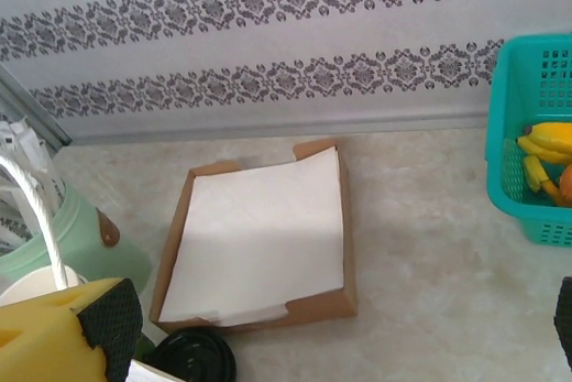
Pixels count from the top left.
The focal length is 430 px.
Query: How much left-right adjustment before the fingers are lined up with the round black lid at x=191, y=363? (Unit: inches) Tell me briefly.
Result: Should be 6.0in to the left.
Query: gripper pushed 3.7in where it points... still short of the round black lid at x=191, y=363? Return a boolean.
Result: True
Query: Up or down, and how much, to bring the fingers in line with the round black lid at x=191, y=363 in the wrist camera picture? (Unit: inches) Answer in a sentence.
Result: You need 12.3in down.
